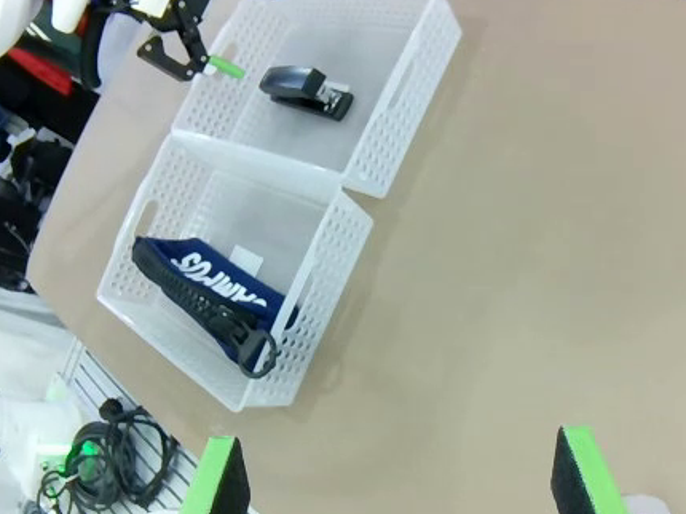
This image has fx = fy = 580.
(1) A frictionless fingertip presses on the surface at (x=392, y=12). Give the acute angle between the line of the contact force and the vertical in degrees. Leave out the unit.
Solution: 82
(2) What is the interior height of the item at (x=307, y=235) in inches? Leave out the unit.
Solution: 2.8
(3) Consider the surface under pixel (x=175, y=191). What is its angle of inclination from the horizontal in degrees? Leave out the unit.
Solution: 84
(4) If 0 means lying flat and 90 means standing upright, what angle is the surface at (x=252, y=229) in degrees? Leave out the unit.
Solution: 1
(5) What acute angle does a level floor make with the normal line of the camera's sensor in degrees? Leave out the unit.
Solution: 51
